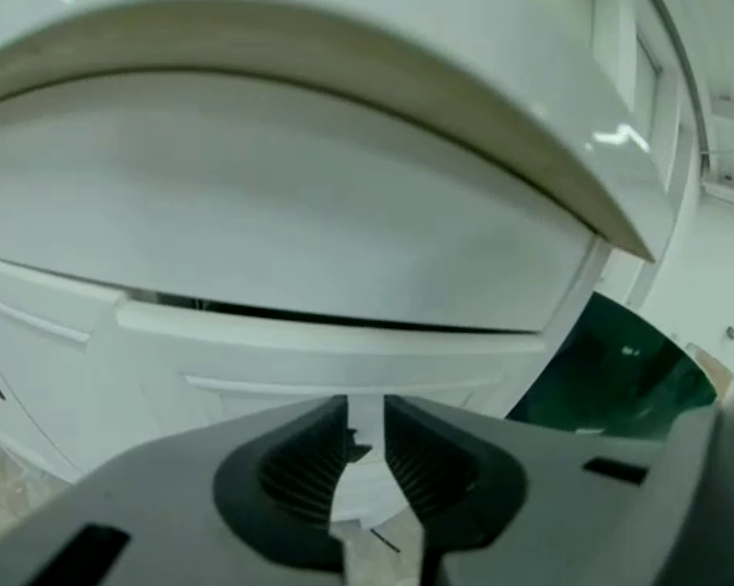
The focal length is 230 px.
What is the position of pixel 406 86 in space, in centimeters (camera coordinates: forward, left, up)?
(6.0, -1.3, 6.8)

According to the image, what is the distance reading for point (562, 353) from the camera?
571 mm

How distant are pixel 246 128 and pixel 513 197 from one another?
126mm

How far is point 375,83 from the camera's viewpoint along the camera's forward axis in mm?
62

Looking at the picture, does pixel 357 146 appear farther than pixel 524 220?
No

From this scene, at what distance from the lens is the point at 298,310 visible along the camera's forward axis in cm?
11.0

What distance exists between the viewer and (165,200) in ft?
0.23

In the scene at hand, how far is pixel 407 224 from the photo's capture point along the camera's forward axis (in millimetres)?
99

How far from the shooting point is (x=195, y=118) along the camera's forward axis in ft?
0.19

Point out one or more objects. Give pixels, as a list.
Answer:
- small dark drawer knob (355, 444)

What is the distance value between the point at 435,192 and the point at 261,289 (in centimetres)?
8.8

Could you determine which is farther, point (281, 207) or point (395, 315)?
point (395, 315)

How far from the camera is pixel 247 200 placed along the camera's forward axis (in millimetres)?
79

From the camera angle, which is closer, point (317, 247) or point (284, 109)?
point (284, 109)

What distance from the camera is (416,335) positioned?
132mm

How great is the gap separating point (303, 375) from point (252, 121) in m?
0.11

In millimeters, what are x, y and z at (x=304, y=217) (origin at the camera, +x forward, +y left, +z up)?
(87, 25, 30)

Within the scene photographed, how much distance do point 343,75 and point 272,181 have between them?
45 mm
